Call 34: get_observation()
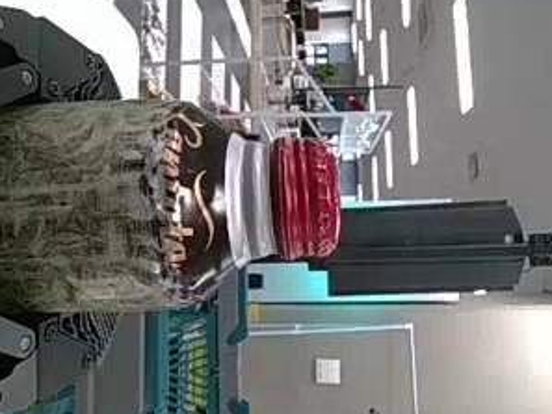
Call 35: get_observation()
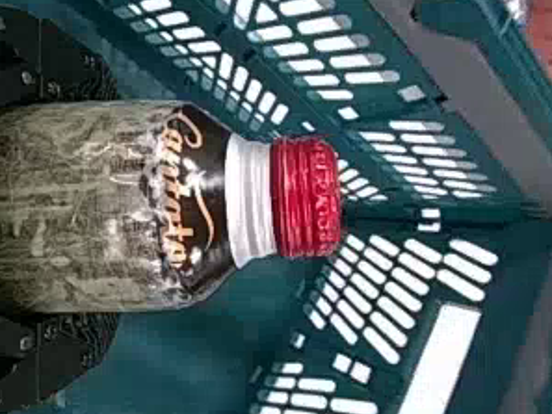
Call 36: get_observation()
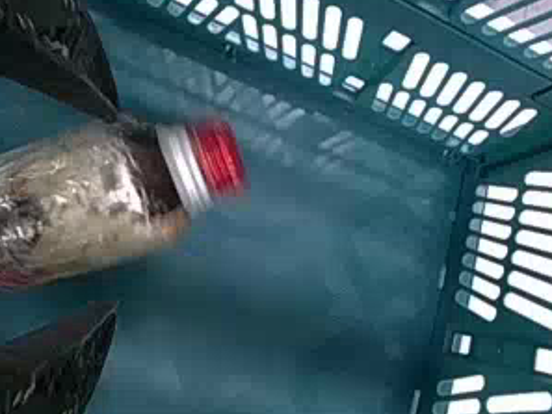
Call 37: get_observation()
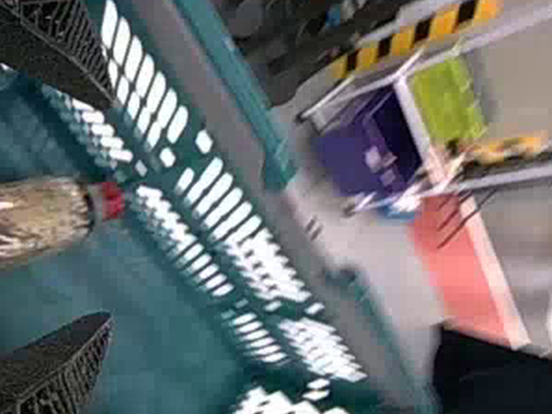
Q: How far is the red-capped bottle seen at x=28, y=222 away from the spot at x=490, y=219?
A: 10.8 feet
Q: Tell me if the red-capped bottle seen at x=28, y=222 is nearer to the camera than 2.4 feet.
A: Yes
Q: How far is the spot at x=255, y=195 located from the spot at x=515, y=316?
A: 11.8 feet
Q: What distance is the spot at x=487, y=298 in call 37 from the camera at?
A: 9.8 feet
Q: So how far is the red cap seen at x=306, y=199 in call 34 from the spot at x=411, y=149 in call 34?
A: 20.3 feet
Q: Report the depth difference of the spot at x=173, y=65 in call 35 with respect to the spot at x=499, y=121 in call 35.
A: 0.4 feet
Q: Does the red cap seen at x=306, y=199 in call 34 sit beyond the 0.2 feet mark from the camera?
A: Yes
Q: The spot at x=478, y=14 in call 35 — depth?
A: 0.5 feet
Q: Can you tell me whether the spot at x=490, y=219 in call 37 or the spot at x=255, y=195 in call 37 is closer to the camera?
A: The spot at x=255, y=195 in call 37
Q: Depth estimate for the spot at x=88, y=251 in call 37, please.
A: 1.3 feet
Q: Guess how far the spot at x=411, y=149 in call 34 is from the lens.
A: 19.5 feet
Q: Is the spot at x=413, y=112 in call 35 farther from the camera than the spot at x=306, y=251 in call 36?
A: No
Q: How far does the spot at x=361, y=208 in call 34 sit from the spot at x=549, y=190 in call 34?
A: 6.4 feet
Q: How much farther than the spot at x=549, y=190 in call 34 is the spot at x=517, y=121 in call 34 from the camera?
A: 1.5 feet
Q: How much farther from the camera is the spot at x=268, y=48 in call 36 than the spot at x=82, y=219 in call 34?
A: 0.5 feet
